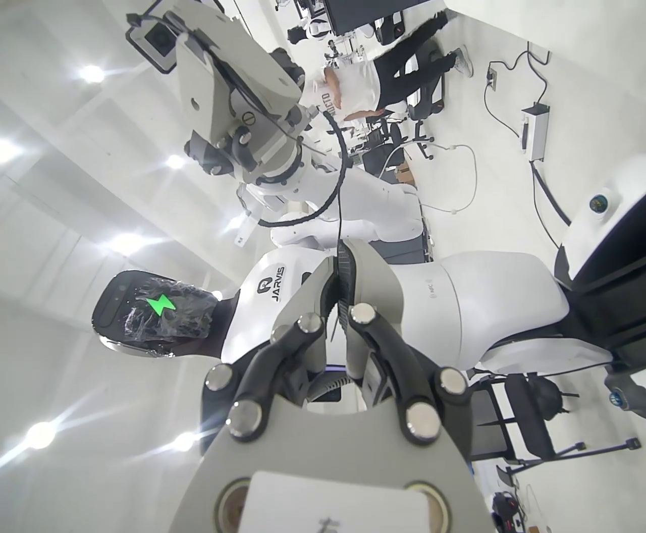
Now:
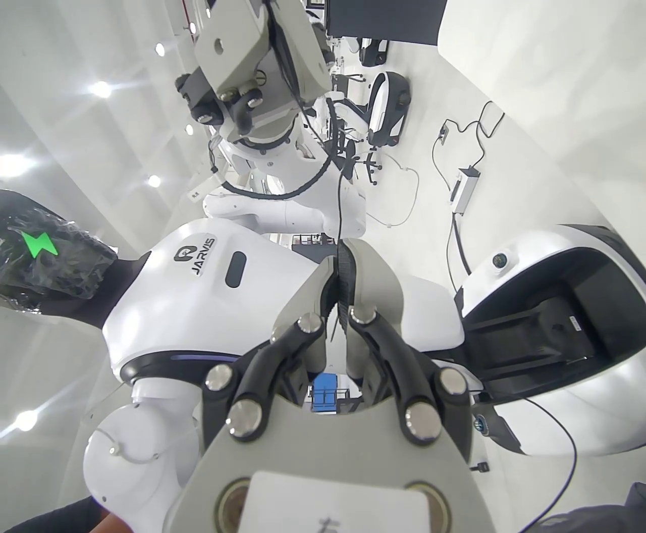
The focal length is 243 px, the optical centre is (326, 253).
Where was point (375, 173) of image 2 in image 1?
[428, 147]
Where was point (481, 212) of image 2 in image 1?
[565, 150]
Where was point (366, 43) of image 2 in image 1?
[379, 23]
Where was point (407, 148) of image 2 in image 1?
[455, 108]
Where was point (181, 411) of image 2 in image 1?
hidden
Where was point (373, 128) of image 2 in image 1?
[412, 102]
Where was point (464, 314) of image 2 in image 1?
[572, 275]
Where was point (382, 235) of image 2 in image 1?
[454, 208]
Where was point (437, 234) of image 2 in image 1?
[519, 190]
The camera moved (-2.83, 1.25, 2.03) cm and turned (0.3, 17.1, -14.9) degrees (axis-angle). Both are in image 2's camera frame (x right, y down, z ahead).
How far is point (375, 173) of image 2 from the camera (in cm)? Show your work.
Match in image 1: (428, 147)
Lens distortion: small
Corrected for the turn = (428, 147) rotated by (-0.3, -17.1, 14.9) degrees = (372, 176)
Parallax in x = 372 - 375 = -3 px, too small to triangulate
Estimated depth: about 339.0 cm
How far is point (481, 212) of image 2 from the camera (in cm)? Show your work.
Match in image 1: (565, 150)
Lens distortion: too large to triangulate
Estimated depth: about 133.4 cm
